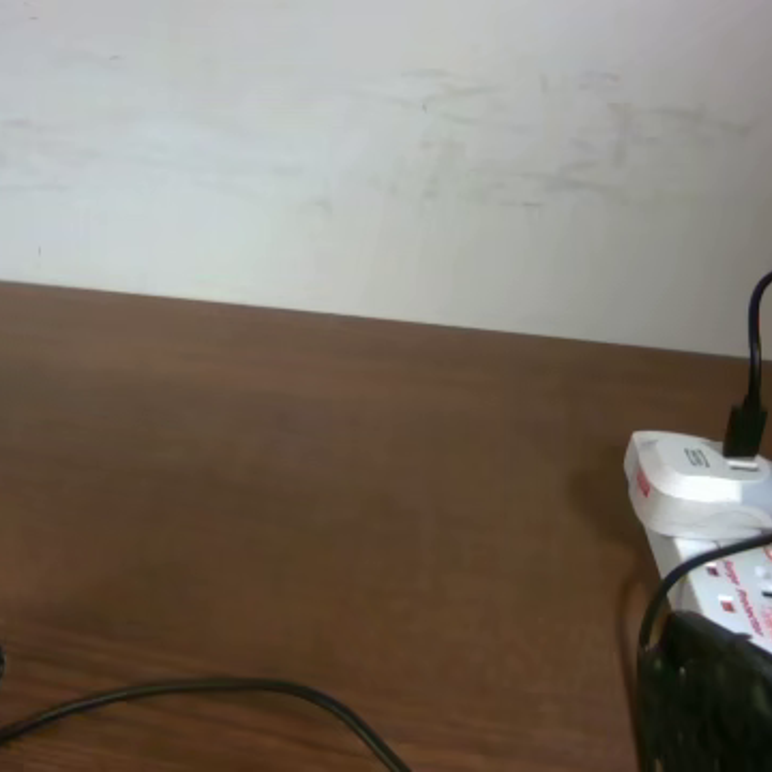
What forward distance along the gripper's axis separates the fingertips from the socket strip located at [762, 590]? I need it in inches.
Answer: 6.8 inches.
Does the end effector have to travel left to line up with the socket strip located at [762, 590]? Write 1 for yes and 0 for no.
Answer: 0
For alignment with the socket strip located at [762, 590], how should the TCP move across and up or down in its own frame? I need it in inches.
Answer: 7.7 inches right, then 5.6 inches down.
